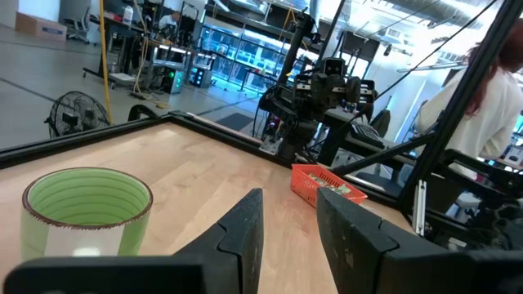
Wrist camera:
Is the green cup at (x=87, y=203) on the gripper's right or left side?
Left.

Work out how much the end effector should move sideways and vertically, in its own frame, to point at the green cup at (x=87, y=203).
Left: 17.2 cm, down: 7.3 cm.

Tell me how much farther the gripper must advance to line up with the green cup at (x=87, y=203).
About 11.2 cm.

